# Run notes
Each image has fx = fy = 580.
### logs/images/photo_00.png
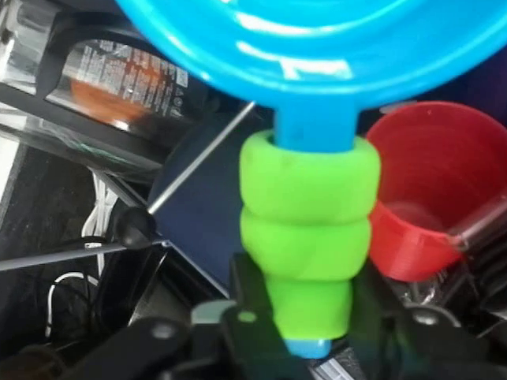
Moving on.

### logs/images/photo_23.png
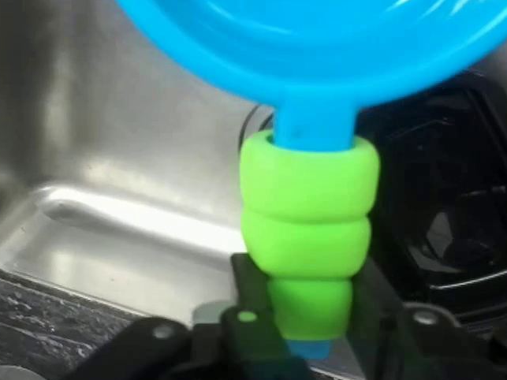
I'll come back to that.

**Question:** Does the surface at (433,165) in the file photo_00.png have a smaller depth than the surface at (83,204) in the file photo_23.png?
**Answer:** yes

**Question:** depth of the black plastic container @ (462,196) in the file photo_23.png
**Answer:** 513 millimeters

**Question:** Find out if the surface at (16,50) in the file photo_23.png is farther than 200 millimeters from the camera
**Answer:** yes

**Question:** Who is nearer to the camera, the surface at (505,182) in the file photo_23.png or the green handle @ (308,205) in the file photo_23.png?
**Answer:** the green handle @ (308,205) in the file photo_23.png

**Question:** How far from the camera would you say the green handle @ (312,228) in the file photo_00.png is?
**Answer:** 152 millimeters

